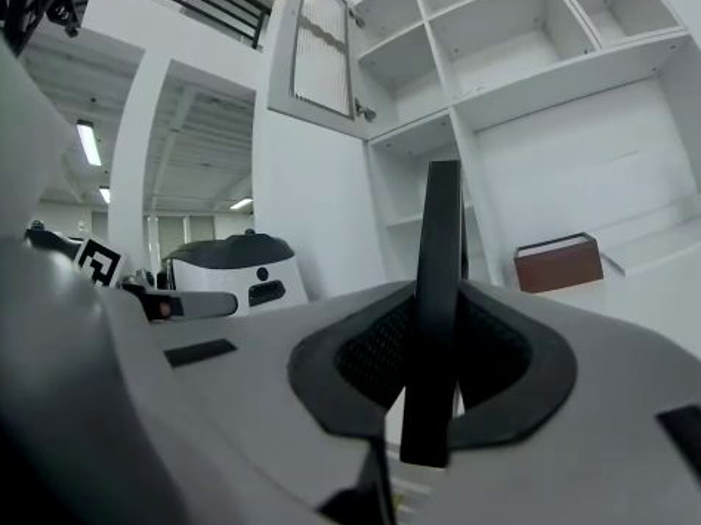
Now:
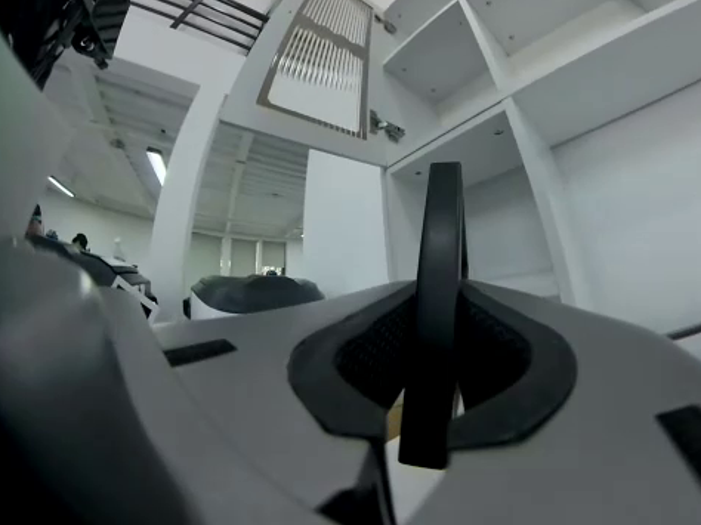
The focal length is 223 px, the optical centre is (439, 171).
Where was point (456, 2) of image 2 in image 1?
[422, 24]
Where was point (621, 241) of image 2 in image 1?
[513, 191]
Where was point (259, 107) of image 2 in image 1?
[290, 98]
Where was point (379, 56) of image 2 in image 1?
[355, 51]
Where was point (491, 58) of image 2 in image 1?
[442, 72]
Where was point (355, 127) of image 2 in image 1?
[346, 111]
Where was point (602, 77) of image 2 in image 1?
[505, 98]
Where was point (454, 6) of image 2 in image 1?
[420, 27]
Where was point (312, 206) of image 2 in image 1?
[263, 173]
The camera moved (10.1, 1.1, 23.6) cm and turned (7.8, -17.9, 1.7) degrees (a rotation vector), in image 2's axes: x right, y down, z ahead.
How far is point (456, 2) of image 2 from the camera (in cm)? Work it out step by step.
Match in image 1: (422, 24)
Lens distortion: too large to triangulate
Depth ≈ 44.5 cm
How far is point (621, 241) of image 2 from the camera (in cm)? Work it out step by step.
Match in image 1: (513, 191)
Lens distortion: too large to triangulate
Depth ≈ 34.4 cm
